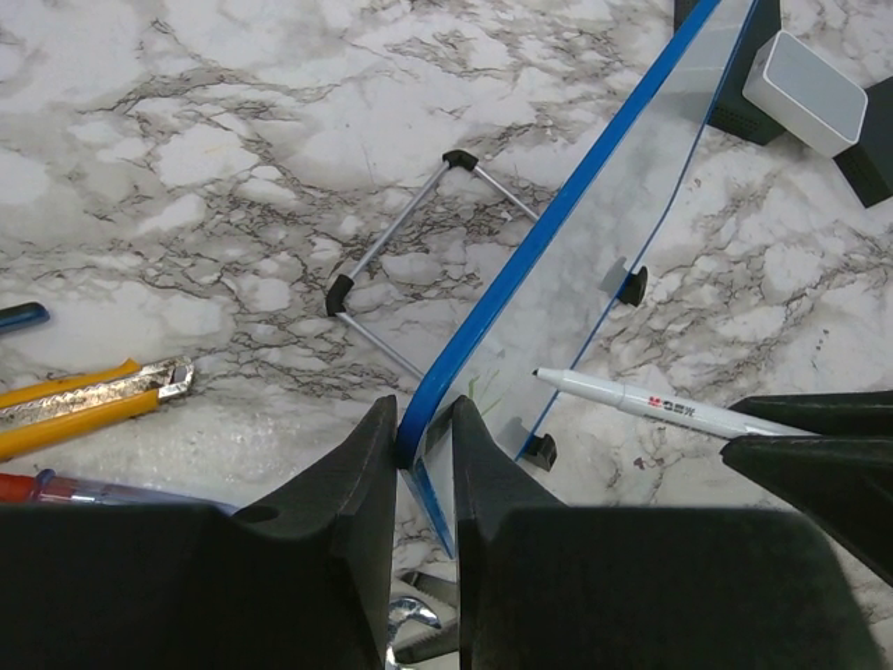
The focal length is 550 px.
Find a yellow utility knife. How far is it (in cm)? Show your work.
Position in the image: (42, 415)
Endpoints: (84, 376), (101, 426)
Apparent span = √((101 - 84)² + (426 - 376)²) = 53 px
Real span ≈ 2.7 cm
Depth = focal length × real span / apparent span = 550 × 2.7 / 53 = 28.0 cm
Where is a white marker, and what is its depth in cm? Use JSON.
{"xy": [727, 425], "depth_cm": 17.6}
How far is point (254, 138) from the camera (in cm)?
34.9
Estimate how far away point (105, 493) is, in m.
0.26
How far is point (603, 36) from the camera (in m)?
0.47
